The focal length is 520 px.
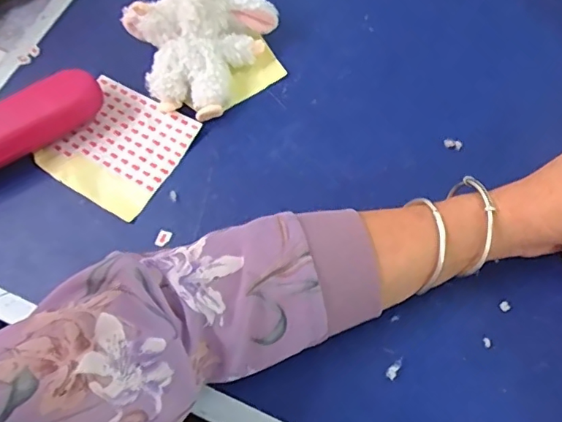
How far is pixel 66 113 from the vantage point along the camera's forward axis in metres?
0.462

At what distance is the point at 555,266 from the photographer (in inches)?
13.47

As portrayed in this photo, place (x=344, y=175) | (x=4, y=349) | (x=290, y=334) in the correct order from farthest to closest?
(x=344, y=175) → (x=290, y=334) → (x=4, y=349)

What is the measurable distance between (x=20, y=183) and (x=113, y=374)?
9.91 inches

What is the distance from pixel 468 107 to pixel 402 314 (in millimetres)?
186

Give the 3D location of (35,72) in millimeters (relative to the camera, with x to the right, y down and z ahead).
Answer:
(-220, -129, 519)

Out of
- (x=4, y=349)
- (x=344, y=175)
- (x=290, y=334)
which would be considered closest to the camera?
(x=4, y=349)

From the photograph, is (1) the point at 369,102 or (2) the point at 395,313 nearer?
(2) the point at 395,313

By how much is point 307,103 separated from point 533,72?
0.198 metres

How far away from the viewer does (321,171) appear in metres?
0.429

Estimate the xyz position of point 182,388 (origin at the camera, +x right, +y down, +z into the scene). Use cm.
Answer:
(-5.4, 10.1, 31.5)

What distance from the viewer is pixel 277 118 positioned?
1.477ft

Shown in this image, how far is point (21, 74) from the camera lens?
51.8cm

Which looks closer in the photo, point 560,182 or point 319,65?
point 560,182

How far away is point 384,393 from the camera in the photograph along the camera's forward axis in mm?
345

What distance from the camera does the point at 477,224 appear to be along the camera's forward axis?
31.7 cm

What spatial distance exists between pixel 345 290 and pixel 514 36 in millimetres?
287

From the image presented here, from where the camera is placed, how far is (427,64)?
44.0 centimetres

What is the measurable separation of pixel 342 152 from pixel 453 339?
17.4cm

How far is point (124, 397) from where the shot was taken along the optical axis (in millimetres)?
282

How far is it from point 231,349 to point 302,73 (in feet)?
0.822

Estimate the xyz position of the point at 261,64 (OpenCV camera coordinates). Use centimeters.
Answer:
(-1.4, -13.2, 47.2)

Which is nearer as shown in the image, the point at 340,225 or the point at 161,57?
the point at 340,225
